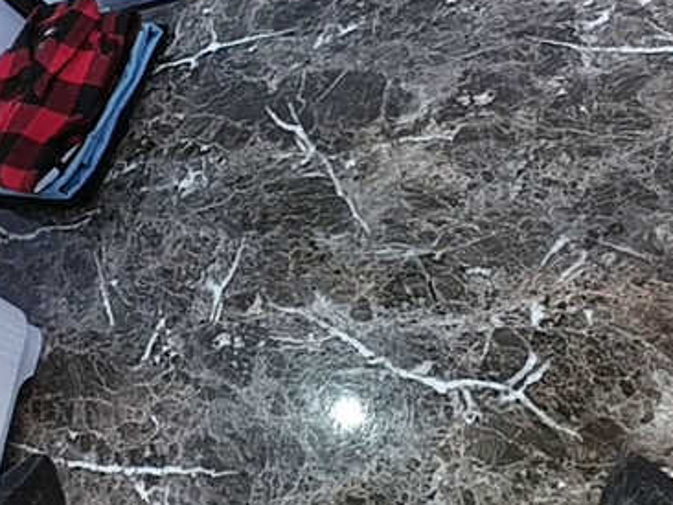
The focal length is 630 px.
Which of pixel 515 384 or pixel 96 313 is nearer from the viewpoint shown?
pixel 515 384

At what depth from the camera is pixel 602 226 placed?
0.354 metres

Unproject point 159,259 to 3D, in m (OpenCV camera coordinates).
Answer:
(-0.149, 0.008, 0.517)

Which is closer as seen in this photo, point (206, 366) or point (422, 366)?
point (422, 366)

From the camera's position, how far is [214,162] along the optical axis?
0.535m

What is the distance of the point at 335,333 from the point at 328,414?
0.178 feet

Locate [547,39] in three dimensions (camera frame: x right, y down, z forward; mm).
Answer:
(155, -153, 424)

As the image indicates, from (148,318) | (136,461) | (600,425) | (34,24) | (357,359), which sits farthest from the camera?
(34,24)

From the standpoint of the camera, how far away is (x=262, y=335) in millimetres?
440

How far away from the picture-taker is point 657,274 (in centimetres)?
32.7

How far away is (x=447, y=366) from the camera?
36.8 centimetres

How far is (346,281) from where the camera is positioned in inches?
16.75

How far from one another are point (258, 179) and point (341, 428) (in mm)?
218

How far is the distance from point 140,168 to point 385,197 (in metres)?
0.270

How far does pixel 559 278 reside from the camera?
355 mm

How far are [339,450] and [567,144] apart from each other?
0.242 metres

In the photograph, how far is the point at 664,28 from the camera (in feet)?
1.245

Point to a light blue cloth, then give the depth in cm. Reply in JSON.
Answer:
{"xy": [113, 120], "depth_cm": 60.7}

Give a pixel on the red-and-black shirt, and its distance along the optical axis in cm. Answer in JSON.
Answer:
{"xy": [39, 96], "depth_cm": 60.6}
